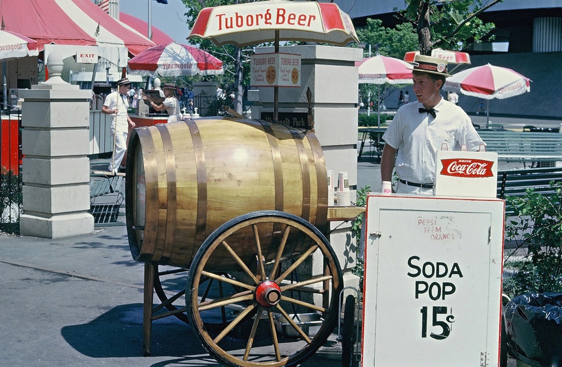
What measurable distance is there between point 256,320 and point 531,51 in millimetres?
56191

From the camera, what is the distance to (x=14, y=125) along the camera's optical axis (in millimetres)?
15227

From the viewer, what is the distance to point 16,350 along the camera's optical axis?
5.63 metres

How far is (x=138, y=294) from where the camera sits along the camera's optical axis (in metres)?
7.32

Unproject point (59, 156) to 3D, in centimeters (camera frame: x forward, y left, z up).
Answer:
(982, 284, 34)

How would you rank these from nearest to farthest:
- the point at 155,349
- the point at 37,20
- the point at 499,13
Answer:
the point at 155,349
the point at 37,20
the point at 499,13

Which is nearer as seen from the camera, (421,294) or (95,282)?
(421,294)

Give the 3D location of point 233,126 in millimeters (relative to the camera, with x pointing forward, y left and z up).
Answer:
(5418, 336, 405)

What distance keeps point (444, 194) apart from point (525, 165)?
52.3ft

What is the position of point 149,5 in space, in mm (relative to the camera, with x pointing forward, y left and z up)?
(49469, 8498, 11457)

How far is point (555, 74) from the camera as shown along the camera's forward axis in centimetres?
4862

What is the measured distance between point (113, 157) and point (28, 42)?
12.1 feet

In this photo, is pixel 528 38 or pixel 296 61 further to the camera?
pixel 528 38

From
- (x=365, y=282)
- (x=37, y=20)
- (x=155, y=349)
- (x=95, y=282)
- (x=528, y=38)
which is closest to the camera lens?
(x=365, y=282)

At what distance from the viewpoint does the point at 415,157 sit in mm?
5516

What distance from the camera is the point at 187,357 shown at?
5547mm

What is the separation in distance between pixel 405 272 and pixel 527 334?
877 mm

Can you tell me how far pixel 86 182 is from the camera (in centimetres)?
1012

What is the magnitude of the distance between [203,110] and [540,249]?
2807cm

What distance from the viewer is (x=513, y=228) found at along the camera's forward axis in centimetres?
652

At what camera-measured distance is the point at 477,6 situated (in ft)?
32.2

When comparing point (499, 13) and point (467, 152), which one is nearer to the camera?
point (467, 152)

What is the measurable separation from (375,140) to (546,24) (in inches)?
1270
